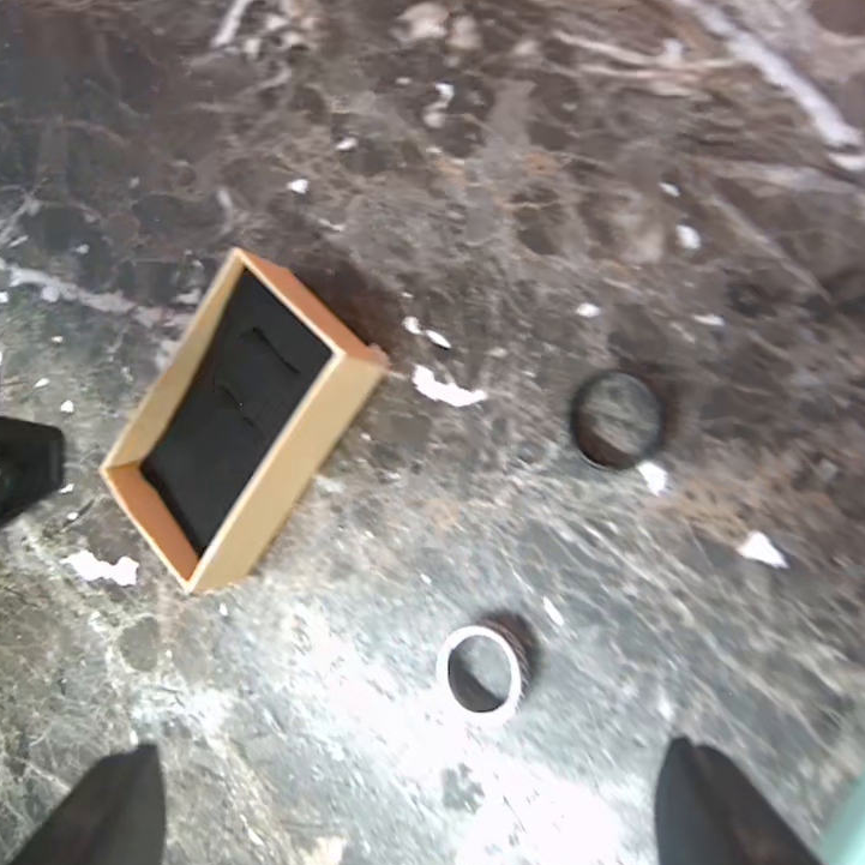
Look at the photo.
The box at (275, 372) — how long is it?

82 millimetres

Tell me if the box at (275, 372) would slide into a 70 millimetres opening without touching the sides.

yep

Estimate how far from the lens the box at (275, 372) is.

228 millimetres

